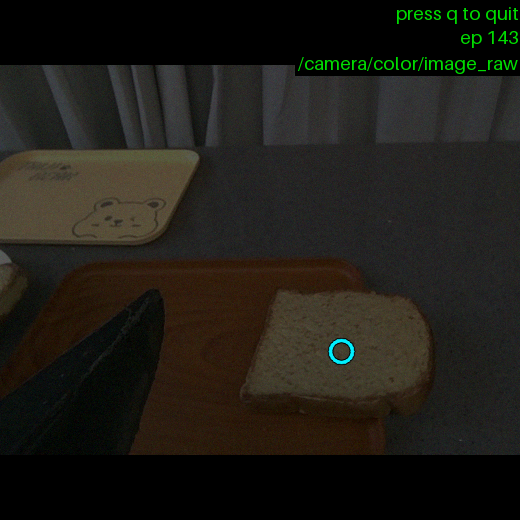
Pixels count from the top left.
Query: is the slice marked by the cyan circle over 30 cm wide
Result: No
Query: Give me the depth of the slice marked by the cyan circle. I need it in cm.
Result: About 35.0 cm
